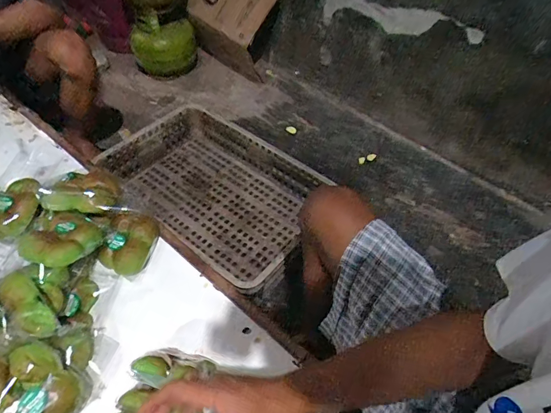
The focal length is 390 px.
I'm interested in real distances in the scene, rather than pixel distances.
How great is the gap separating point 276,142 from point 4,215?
0.886 metres

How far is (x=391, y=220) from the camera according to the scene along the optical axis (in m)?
1.191

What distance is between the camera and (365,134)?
4.279 ft

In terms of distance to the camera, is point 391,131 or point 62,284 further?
point 391,131

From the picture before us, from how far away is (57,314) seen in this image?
0.588 metres

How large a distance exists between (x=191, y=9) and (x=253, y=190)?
0.696 metres

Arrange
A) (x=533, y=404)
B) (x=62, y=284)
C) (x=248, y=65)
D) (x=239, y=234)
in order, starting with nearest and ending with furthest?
(x=533, y=404) → (x=62, y=284) → (x=239, y=234) → (x=248, y=65)

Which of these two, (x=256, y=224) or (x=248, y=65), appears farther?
(x=248, y=65)

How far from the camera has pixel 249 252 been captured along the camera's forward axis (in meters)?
1.055

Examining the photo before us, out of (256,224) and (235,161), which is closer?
(256,224)

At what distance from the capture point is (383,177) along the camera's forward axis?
1329 millimetres

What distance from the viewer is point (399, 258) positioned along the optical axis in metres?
0.545

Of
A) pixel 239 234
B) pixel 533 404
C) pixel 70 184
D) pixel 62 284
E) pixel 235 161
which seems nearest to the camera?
pixel 533 404

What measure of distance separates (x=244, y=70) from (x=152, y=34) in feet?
1.136

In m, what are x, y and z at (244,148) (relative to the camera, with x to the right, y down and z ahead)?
(-0.099, -0.183, 1.232)

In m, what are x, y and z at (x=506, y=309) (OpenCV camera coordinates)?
(0.231, 0.104, 0.392)

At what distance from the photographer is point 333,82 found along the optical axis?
1.336m

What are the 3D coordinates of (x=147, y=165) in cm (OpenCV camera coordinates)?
(-38.3, -12.5, 117.2)

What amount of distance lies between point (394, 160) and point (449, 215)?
24.8 centimetres

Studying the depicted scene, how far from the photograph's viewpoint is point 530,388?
12.14 inches

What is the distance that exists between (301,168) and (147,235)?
1.681 feet

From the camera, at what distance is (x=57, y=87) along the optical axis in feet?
3.725

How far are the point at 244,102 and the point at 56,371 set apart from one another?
1.155 meters
